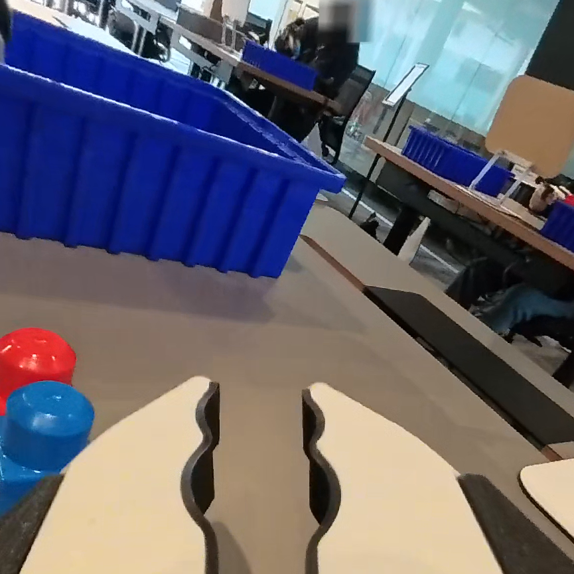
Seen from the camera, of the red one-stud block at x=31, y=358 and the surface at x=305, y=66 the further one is the surface at x=305, y=66.
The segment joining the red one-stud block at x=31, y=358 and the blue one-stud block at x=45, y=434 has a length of 0.036 m.
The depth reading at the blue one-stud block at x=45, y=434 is 0.153 m.
